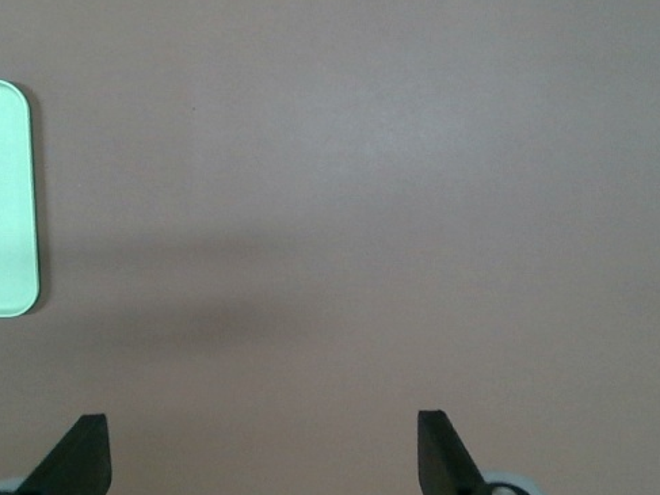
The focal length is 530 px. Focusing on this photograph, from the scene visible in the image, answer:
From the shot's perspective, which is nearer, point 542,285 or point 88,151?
point 88,151

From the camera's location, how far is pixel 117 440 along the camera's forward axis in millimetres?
612

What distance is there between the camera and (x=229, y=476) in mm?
626

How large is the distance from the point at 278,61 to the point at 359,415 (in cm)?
41.6

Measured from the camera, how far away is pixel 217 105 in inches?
22.43

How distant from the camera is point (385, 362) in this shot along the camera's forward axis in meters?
0.619

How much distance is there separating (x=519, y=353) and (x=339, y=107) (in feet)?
1.152

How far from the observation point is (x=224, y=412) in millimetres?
615

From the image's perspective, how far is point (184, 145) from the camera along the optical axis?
0.573 m

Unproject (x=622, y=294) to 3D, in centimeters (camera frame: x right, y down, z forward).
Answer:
(33.7, 5.4, 62.4)

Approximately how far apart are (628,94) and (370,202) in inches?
12.24

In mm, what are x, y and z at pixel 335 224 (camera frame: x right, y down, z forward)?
(5, -26, 595)

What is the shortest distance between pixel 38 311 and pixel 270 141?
0.331 metres

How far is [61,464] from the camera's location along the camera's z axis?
0.119m

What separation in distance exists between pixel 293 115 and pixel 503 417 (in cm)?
42.7

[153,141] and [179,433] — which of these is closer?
[153,141]

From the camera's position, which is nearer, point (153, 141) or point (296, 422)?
point (153, 141)

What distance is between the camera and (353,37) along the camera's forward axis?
0.569 m

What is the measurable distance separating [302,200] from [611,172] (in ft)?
1.149

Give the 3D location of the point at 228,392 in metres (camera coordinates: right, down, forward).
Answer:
(-0.119, 0.169, 0.612)

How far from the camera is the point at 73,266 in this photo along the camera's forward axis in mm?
583
